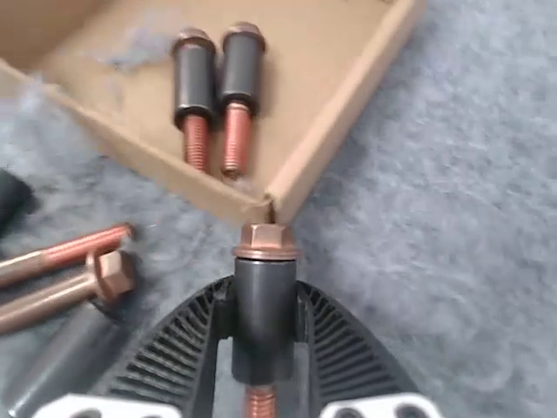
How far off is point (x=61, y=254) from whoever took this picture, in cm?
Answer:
14.0cm.
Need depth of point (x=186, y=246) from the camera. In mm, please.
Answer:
146mm.
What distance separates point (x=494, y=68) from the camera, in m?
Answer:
0.187m.
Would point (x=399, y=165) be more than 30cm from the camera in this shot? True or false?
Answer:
False.
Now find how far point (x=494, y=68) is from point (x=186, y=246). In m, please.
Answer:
0.163m.
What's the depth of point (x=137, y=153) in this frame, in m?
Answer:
0.136m.
